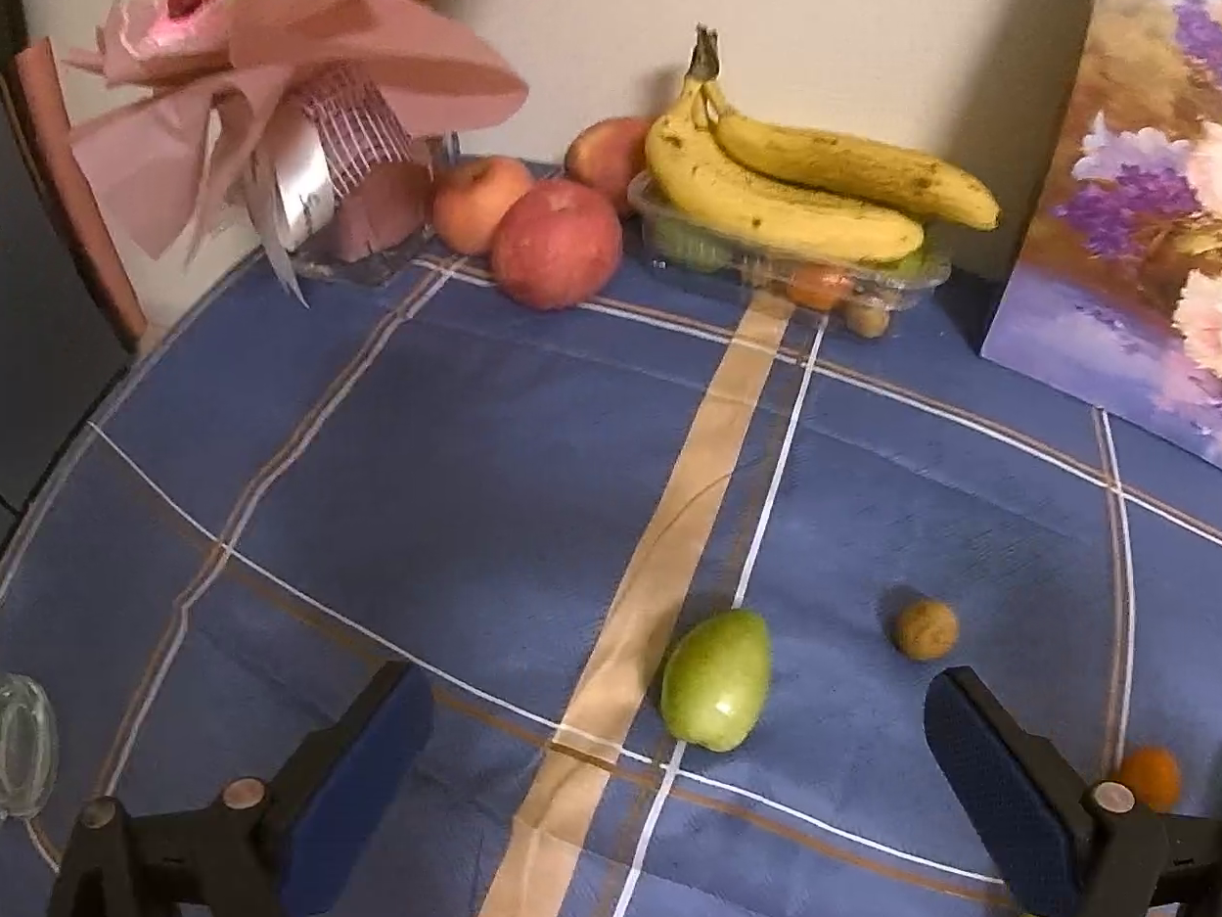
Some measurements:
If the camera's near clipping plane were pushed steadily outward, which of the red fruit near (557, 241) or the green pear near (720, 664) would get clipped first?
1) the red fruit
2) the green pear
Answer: 2)
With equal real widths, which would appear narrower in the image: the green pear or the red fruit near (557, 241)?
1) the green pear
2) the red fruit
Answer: 2)
